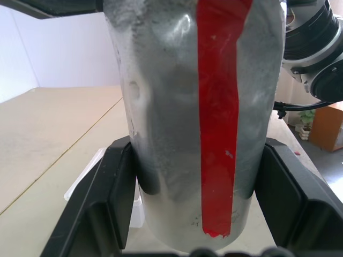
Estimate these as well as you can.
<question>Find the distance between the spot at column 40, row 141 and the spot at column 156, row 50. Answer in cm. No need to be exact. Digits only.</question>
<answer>41</answer>
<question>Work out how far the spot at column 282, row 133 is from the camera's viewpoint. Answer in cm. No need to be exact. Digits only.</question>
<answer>33</answer>
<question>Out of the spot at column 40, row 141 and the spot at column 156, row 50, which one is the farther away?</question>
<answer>spot at column 40, row 141</answer>
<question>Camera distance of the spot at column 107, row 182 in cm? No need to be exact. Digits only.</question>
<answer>6</answer>
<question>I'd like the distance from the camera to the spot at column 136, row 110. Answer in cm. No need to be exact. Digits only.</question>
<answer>7</answer>
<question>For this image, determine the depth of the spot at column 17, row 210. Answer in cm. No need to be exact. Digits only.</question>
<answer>25</answer>
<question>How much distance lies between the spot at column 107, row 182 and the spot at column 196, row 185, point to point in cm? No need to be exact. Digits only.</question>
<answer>3</answer>
